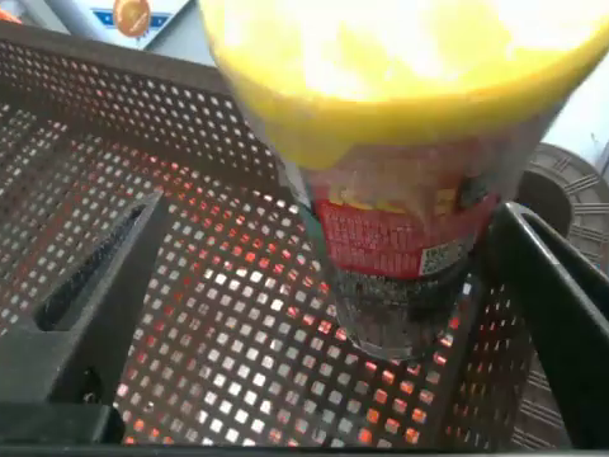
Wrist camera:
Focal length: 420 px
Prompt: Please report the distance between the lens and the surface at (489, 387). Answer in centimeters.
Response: 18.1 centimeters, roughly.

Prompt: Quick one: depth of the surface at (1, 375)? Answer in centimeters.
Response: The camera is 6.9 centimeters from the surface at (1, 375).

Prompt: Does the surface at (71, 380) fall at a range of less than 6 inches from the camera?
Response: Yes

